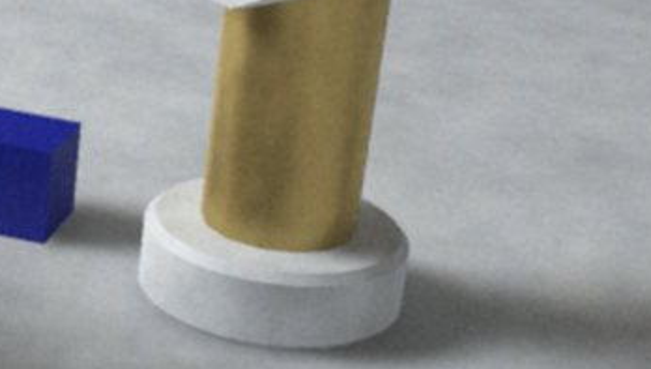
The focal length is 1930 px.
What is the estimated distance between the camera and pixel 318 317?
2.565 feet

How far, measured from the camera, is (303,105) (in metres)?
0.77

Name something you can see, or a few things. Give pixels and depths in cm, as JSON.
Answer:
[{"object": "cube", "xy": [15, 175], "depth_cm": 84.5}]

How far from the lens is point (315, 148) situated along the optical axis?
77.9 cm

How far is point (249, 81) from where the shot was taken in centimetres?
77.3

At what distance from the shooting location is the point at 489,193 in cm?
98.6
